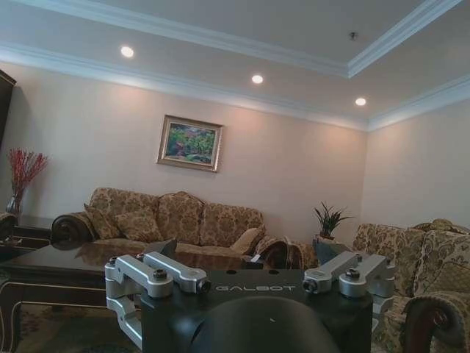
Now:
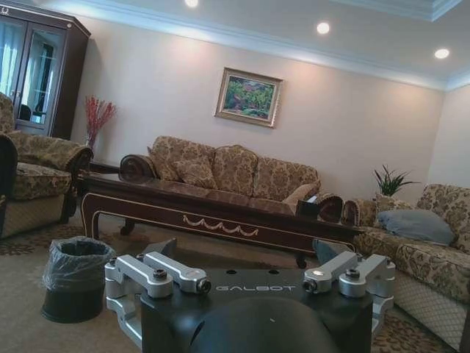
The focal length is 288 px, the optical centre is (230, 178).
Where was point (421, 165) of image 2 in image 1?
[354, 199]
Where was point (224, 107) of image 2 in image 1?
[166, 154]
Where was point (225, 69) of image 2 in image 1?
[166, 116]
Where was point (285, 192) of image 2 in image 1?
[232, 237]
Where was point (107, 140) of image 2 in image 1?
[37, 195]
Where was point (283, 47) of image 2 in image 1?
[222, 94]
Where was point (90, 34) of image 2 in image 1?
[15, 81]
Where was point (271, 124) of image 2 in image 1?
[214, 169]
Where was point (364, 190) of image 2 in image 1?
[307, 226]
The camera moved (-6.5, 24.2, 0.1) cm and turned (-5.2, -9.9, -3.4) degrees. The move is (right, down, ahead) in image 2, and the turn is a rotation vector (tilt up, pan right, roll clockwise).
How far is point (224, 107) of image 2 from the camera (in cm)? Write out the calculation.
Match in image 1: (166, 154)
Lens distortion: small
Corrected for the turn = (166, 154) rotated by (5.2, 9.9, 3.4) degrees = (219, 126)
Disparity in y = 126 - 107 = 19 px
Pixels from centre = 126 - 178 = -52 px
Depth = (focal length × move down - pixels from centre × move ahead) / disparity = (288 × 24.2 - (-52) × 0.1) / 19 = (6969.6 - (-5.2)) / 19 = 6974.8 / 19 = 367.1 cm
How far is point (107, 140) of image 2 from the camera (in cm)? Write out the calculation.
Match in image 1: (37, 195)
Lens distortion: small
Corrected for the turn = (37, 195) rotated by (5.2, 9.9, 3.4) degrees = (102, 159)
Disparity in y = 159 - 140 = 19 px
Pixels from centre = 159 - 178 = -19 px
Depth = (focal length × move down - pixels from centre × move ahead) / disparity = (288 × 24.2 - (-19) × 0.1) / 19 = (6969.6 - (-1.9)) / 19 = 6971.5 / 19 = 366.9 cm
